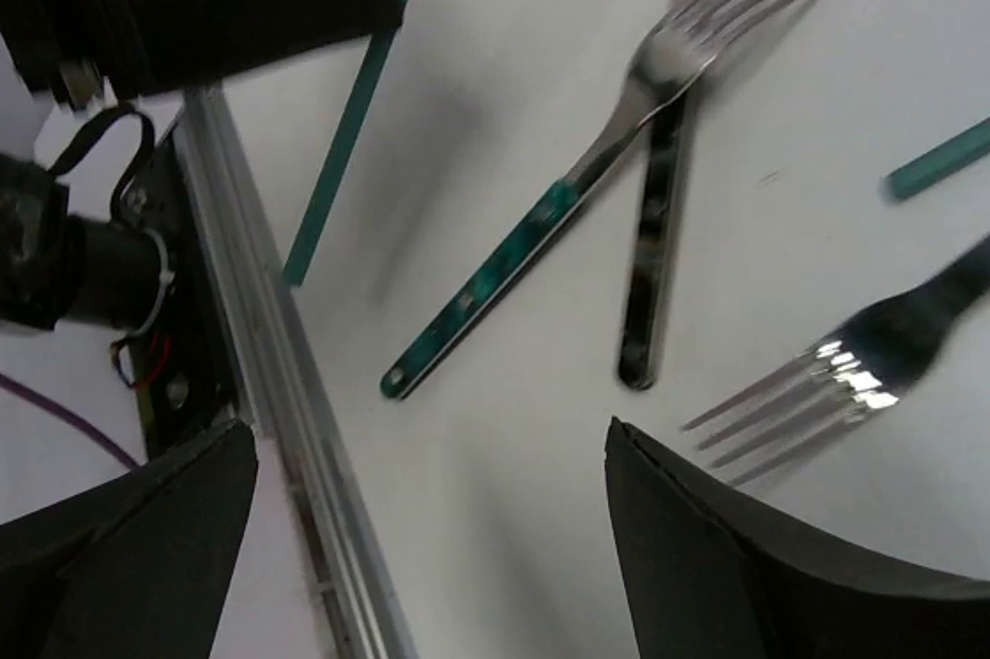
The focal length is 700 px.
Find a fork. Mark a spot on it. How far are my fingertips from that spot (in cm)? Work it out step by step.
Where the fingertips would meet: pixel (429, 439), depth ~ 14.9 cm
Fork: pixel (856, 373), depth ~ 18.3 cm
Forward = object depth - fingertip depth = 18.3 - 14.9 = 3.4 cm
Right of the fingertips ~ 11.2 cm
Down from the fingertips ~ -1.3 cm
Straight-line distance = sqrt(forward**2 + right**2 + down**2) = sqrt(3.4**2 + 11.2**2 + (-1.3)**2) = 11.8 cm
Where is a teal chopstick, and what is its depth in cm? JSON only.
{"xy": [377, 52], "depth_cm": 21.6}
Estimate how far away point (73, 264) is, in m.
0.37
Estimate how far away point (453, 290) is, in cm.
28.3
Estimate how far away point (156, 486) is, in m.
0.10
